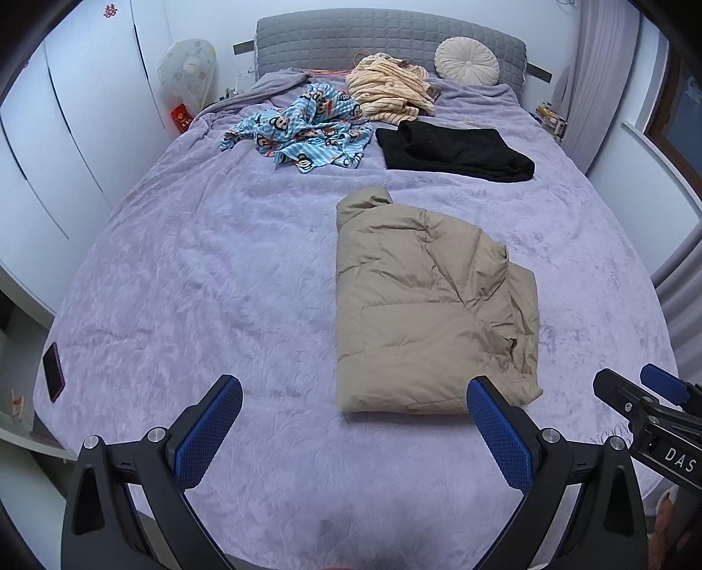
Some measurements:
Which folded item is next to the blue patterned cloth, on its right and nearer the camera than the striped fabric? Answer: A folded black cloth is next to the blue patterned one.
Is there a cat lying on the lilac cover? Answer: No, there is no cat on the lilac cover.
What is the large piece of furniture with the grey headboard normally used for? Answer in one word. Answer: Sleeping
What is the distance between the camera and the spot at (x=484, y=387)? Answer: around 92 millimetres
